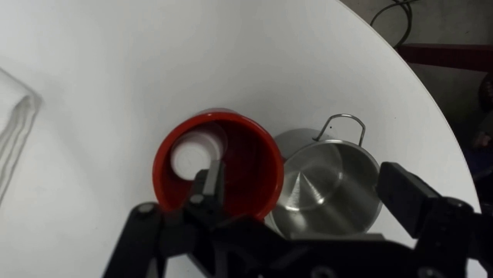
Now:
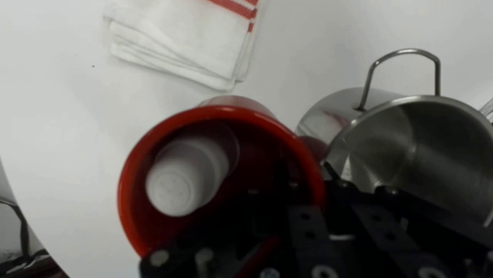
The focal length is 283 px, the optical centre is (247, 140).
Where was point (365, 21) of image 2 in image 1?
[132, 195]
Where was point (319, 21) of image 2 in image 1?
[78, 187]
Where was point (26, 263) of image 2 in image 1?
out of view
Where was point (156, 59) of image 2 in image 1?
out of view
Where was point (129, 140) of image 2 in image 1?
out of view
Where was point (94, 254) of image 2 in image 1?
out of view
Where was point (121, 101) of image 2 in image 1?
out of view
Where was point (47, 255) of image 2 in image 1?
out of view
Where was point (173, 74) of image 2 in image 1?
out of view
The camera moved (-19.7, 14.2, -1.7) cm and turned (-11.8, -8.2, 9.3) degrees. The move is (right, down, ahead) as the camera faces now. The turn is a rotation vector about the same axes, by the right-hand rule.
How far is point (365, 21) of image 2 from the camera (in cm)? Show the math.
In image 1: (132, 195)
Lens distortion: small
Corrected for the turn = (132, 195) rotated by (11.8, 8.2, -9.3) degrees = (184, 149)
Disparity in x = 184 - 365 = -181 px
Pixels from centre = 184 - 247 = -63 px
Depth = (focal length · move right - pixels from centre · move ahead) / disparity = (283 · (-19.7) - (-63) · (-1.7)) / (-181) = (-5575.1 - 107.1) / (-181) = -5682.2 / (-181) = 31.4 cm
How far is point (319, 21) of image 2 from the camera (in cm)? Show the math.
In image 1: (78, 187)
Lens distortion: small
Corrected for the turn = (78, 187) rotated by (11.8, 8.2, -9.3) degrees = (136, 148)
Disparity in x = 136 - 319 = -183 px
Pixels from centre = 136 - 247 = -111 px
Depth = (focal length · move right - pixels from centre · move ahead) / disparity = (283 · (-19.7) - (-111) · (-1.7)) / (-183) = (-5575.1 - 188.7) / (-183) = -5763.8 / (-183) = 31.5 cm
